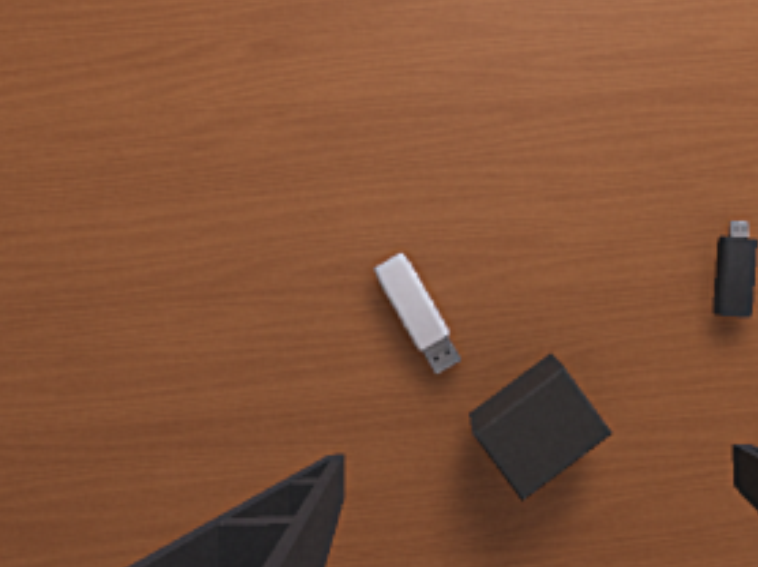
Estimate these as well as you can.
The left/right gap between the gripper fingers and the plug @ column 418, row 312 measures 3 centimetres left.
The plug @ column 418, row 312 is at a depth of 24 centimetres.
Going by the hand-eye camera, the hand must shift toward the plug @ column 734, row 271 up.
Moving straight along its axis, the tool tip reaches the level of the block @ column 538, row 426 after 7 centimetres.
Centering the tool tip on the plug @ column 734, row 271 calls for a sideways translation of 10 centimetres right.
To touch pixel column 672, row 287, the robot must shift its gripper 7 centimetres right, 4 centimetres up and 10 centimetres forward.
